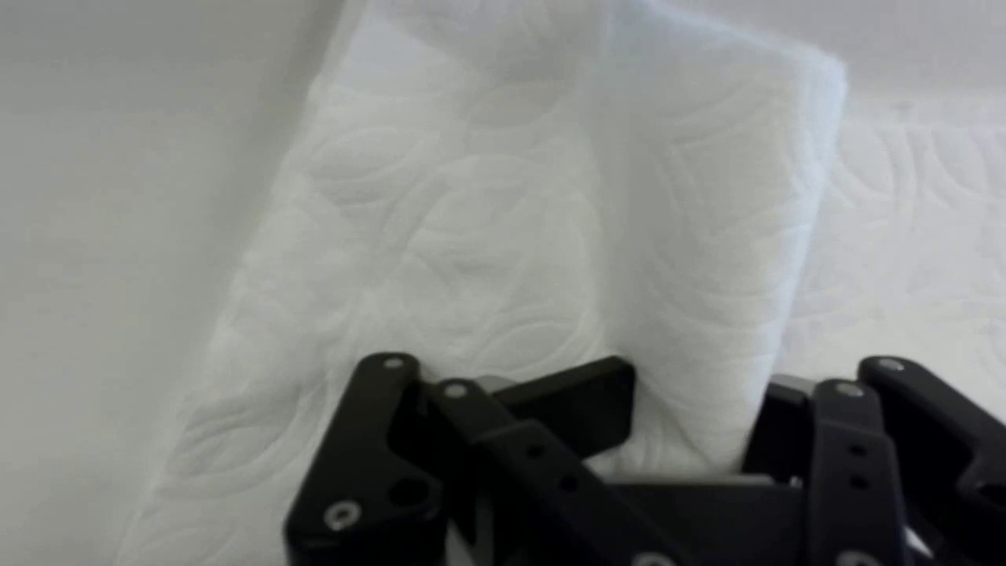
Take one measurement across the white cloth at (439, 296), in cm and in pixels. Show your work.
True span ≈ 12.2 cm
Opposite edges: (261, 225), (751, 420)
Apparent span = √((751 - 261)² + (420 - 225)²) = 527 px
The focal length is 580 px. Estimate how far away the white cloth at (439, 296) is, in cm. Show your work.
Depth = focal length · true span / apparent span = 580 · 12.2 / 527 = 13.4 cm
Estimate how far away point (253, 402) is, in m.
0.138
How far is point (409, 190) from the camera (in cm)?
14.3
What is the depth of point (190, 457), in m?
0.137
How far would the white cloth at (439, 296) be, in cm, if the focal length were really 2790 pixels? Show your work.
Depth = focal length · true span / apparent span = 2790 · 12.2 / 527 = 64.6 cm
